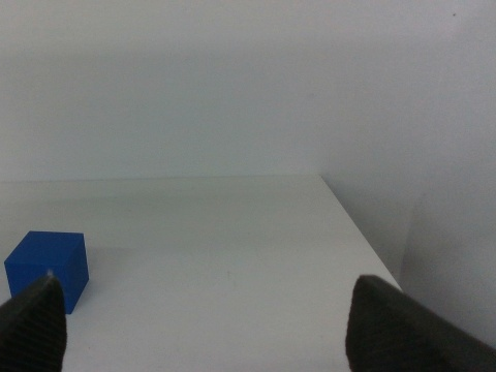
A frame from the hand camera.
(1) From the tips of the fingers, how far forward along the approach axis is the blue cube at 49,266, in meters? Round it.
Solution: approx. 0.23 meters
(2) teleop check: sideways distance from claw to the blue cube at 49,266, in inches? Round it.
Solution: left: 5 inches
